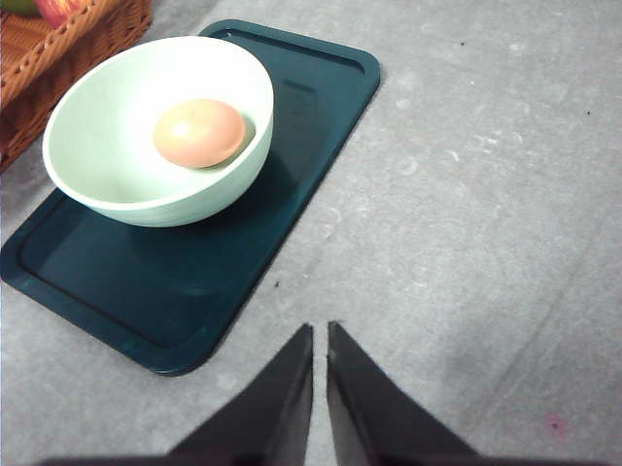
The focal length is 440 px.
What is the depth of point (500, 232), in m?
0.260
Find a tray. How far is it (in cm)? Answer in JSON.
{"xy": [158, 293], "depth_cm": 25.9}
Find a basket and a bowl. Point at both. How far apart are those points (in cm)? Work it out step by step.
Basket: at (46, 58), depth: about 29.7 cm
Bowl: at (102, 159), depth: about 27.2 cm
Gap across the image: about 8.8 cm
Depth gap = 29.7 - 27.2 = 2.5 cm
Straight-line distance = sqrt(gap across the image^2 + depth gap^2) = sqrt(8.8^2 + 2.5^2) = 9.1 cm
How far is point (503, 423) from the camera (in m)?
0.211
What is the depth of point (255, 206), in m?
0.283
